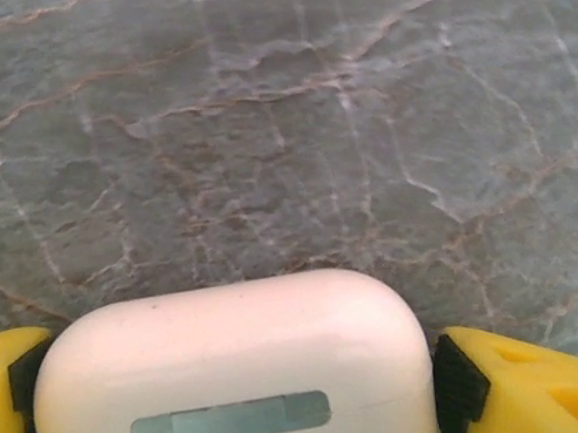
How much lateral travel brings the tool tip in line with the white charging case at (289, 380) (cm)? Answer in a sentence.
The arm's lateral step to align the jaws with the white charging case is 0.6 centimeters right.
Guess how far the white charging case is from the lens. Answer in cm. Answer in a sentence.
In this image, the depth of the white charging case is roughly 7.4 centimeters.
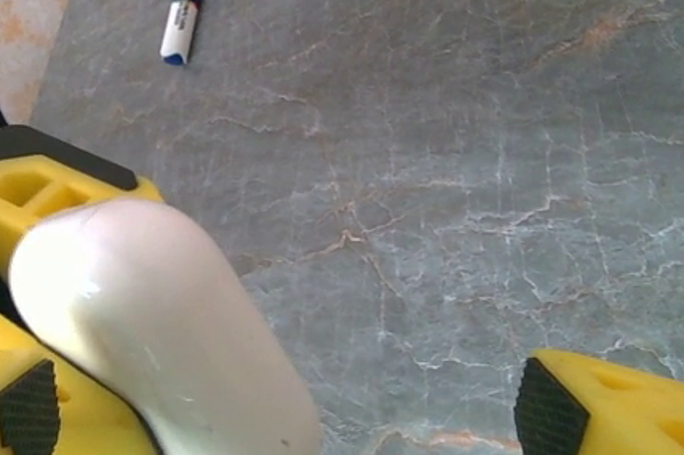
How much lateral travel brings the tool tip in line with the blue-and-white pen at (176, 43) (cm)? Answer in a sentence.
The arm's lateral step to align the jaws with the blue-and-white pen at (176, 43) is 7.9 centimeters left.
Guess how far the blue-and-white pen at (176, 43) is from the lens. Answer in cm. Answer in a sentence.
In this image, the depth of the blue-and-white pen at (176, 43) is roughly 45.3 centimeters.
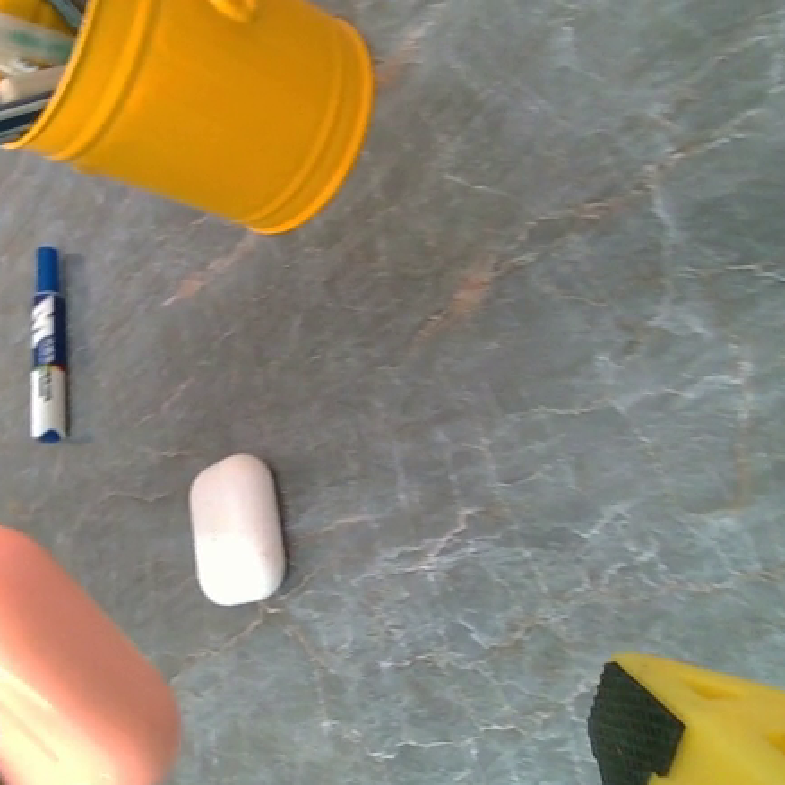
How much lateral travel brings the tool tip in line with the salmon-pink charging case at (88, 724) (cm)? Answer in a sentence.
The arm's lateral step to align the jaws with the salmon-pink charging case at (88, 724) is 3.3 centimeters left.
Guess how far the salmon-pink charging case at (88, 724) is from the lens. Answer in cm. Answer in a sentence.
In this image, the depth of the salmon-pink charging case at (88, 724) is roughly 11.5 centimeters.
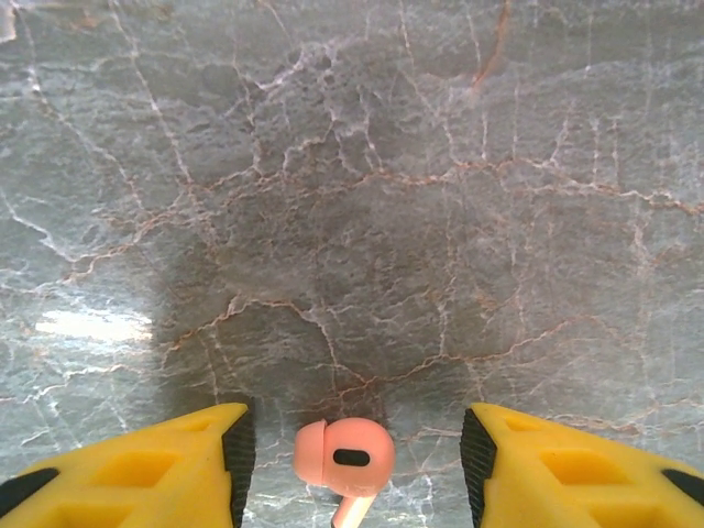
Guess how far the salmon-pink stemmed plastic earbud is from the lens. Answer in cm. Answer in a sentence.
In this image, the depth of the salmon-pink stemmed plastic earbud is roughly 8.6 centimeters.
